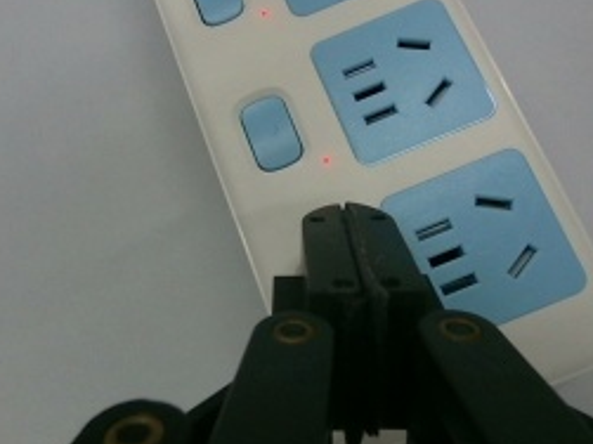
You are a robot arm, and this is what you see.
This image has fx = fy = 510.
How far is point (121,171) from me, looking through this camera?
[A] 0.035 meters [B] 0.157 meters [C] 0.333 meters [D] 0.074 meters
B
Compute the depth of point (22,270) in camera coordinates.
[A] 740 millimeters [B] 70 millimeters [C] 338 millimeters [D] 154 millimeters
D
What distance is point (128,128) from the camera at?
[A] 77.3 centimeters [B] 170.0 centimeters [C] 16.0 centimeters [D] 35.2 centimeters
C
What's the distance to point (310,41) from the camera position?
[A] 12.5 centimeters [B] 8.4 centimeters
A
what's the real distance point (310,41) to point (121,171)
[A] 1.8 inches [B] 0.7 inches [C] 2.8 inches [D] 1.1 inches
C
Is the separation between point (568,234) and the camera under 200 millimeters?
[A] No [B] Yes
B
